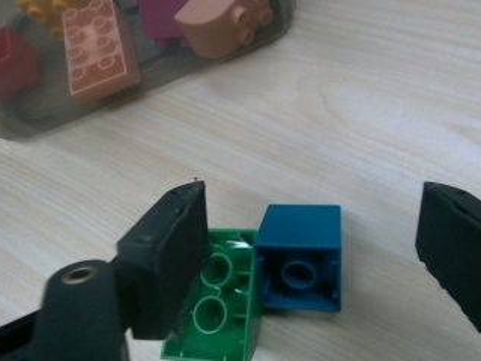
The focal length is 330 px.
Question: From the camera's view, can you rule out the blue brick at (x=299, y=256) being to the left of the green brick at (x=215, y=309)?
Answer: yes

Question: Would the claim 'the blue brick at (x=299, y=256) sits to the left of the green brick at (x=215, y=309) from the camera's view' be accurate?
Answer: no

